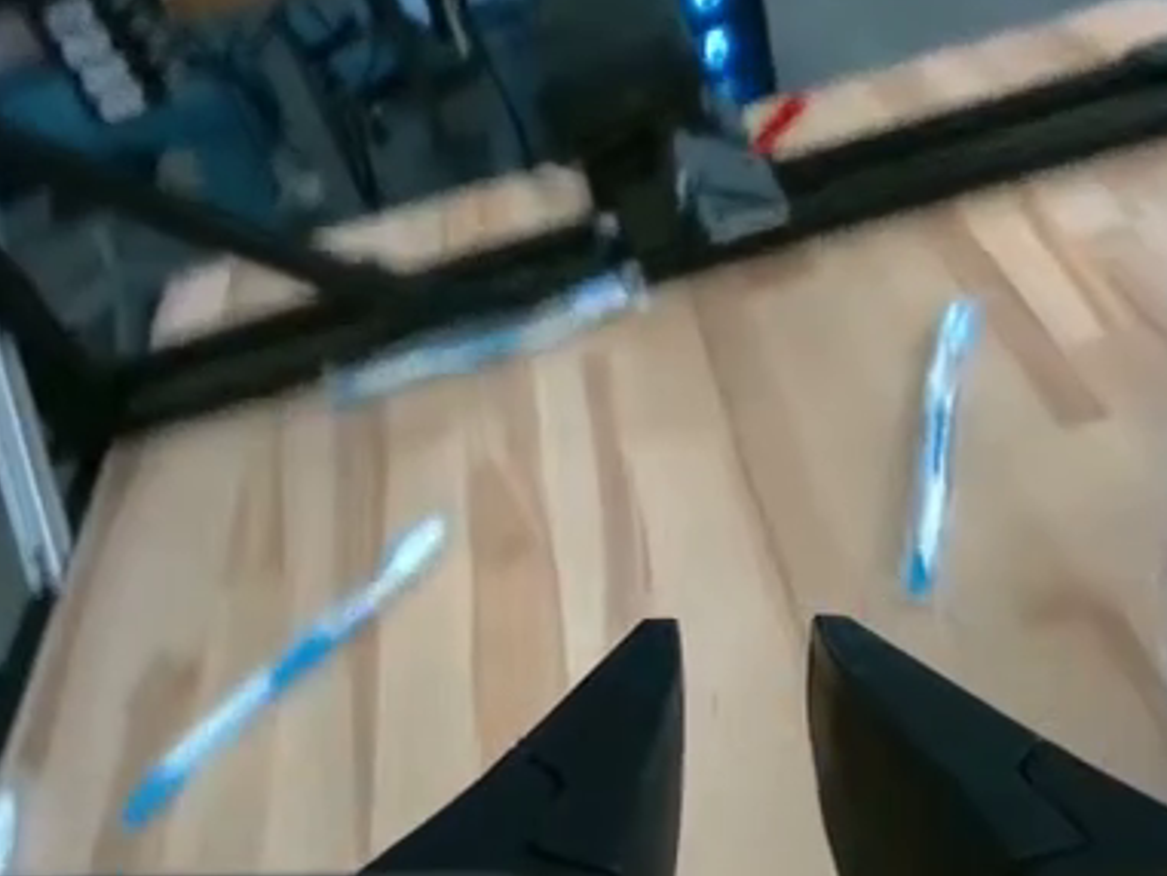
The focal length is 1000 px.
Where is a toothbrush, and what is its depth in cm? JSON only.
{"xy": [418, 543], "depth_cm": 49.2}
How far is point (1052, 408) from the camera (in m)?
0.46
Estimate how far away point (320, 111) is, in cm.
155.7
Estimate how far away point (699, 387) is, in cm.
53.1
